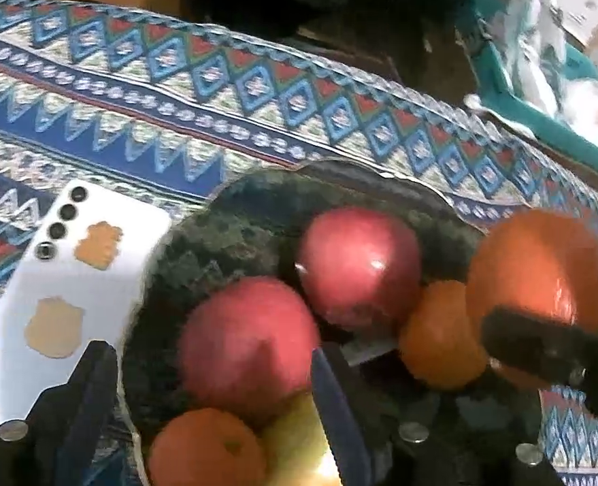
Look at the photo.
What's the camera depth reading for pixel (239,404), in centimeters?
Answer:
16.3
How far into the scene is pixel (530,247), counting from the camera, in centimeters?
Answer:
12.2
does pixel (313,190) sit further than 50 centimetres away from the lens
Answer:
nope
